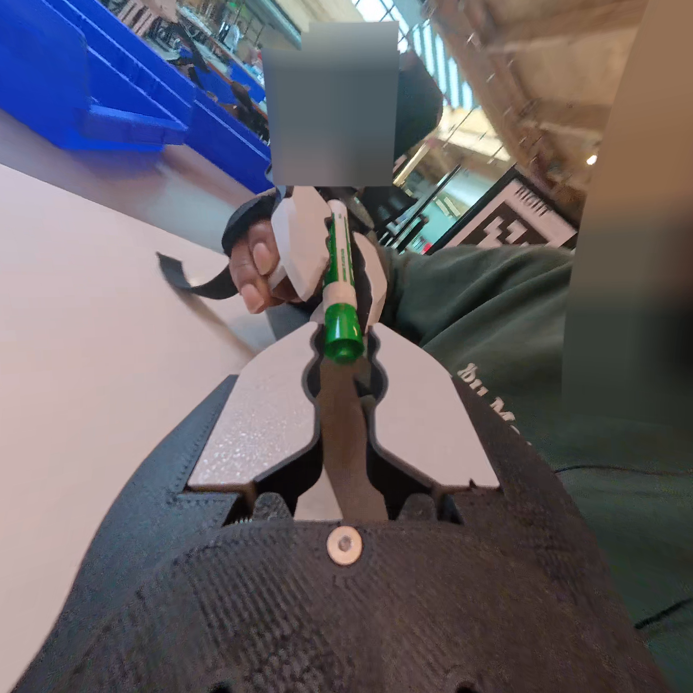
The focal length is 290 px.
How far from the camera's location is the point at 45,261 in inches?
7.49

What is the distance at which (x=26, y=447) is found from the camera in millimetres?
125

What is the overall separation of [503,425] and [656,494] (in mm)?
193

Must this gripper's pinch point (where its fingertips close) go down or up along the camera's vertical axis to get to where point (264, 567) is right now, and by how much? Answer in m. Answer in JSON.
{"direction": "down", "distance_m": 0.045}

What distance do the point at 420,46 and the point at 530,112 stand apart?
1.854 metres

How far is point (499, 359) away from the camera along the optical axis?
28.4 cm

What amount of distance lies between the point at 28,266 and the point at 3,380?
8.8cm

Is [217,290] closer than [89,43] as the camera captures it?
Yes

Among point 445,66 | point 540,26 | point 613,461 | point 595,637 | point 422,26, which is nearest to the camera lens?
point 595,637

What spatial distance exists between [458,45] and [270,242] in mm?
5566

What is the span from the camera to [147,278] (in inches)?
9.49

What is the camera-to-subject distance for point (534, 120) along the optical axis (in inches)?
163.02

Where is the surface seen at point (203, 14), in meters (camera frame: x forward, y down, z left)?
(4.077, -4.649, 2.012)

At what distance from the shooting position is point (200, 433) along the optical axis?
7.4 centimetres

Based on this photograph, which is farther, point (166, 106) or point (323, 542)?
point (166, 106)

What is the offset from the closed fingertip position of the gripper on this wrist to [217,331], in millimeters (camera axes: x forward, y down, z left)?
(111, -5, 113)

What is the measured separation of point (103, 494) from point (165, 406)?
2.18 inches

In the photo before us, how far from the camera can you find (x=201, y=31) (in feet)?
11.918

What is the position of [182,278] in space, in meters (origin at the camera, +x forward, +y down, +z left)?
(0.270, -0.064, 0.152)

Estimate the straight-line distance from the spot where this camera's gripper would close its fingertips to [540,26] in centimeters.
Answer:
512.6

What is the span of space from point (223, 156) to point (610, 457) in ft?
2.349

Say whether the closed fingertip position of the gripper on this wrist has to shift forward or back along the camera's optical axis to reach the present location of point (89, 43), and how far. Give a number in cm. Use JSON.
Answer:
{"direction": "forward", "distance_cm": 23.6}

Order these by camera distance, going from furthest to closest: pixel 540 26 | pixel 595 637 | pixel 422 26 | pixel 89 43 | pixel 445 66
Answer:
pixel 445 66, pixel 422 26, pixel 540 26, pixel 89 43, pixel 595 637

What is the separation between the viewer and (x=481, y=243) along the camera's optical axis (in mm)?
759

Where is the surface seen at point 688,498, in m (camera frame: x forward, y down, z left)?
(0.171, 0.090, -0.201)

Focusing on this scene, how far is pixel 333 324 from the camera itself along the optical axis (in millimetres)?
131
